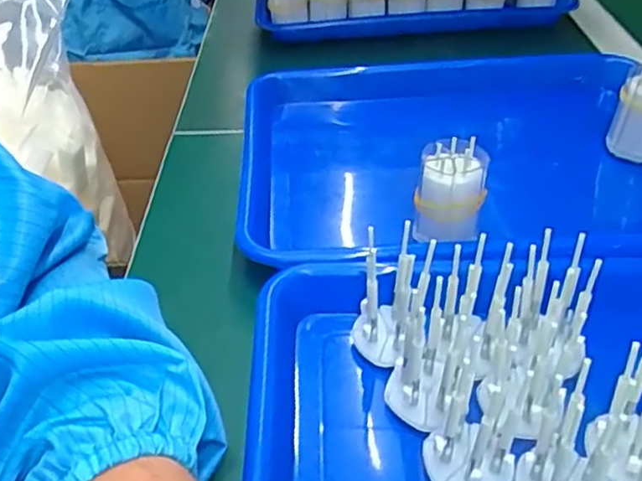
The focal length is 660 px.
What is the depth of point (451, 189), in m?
0.381
